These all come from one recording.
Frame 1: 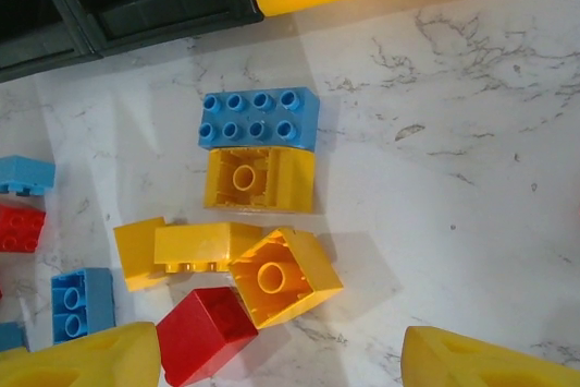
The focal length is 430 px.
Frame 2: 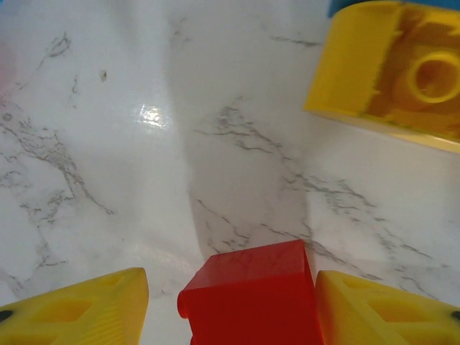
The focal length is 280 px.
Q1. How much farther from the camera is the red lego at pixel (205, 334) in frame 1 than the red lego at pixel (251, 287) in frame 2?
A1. 11.9 centimeters

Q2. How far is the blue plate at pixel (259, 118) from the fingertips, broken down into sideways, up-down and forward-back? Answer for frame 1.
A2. 1.2 centimeters left; 0.8 centimeters up; 15.0 centimeters forward

